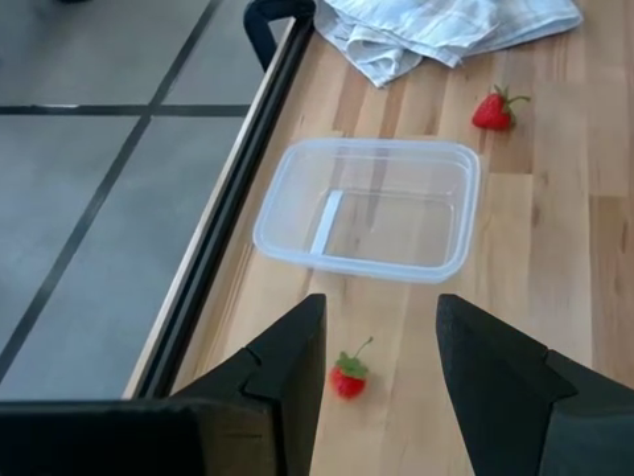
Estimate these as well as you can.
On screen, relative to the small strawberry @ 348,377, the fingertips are higher.
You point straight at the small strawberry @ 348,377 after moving 13 millimeters to the left and 146 millimeters down.
